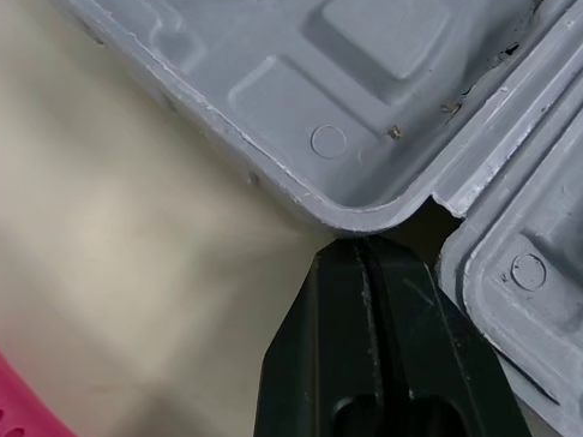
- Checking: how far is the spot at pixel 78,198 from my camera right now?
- 10.0 cm.
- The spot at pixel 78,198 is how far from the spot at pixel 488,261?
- 8.2 cm
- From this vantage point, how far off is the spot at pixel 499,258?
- 8.6 cm from the camera.
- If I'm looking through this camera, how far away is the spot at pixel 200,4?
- I'd say 10.6 cm.
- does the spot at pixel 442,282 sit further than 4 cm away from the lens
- Yes
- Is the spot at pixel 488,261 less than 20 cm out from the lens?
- Yes
